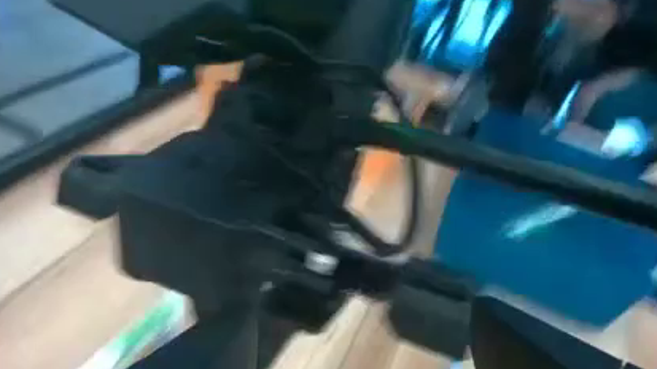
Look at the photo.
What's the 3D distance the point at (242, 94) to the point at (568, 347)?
Going straight from the point at (242, 94) to the point at (568, 347) covers 14.6 cm.

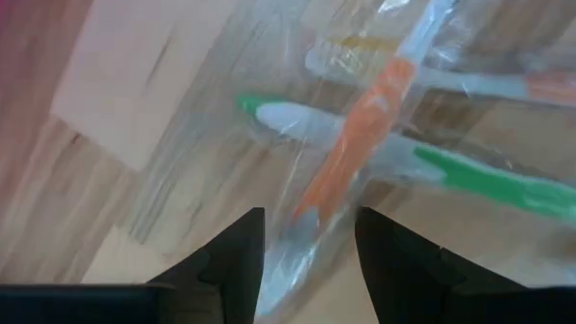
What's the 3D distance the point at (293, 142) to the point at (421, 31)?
Going straight from the point at (293, 142) to the point at (421, 31) covers 5.4 cm.

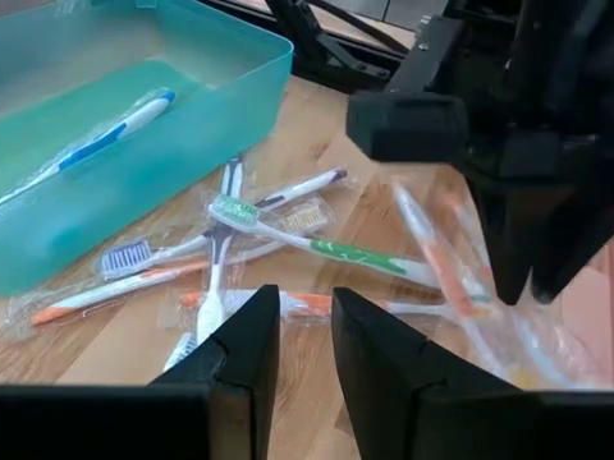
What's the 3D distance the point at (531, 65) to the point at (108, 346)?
Going straight from the point at (531, 65) to the point at (108, 346) covers 22.8 cm.

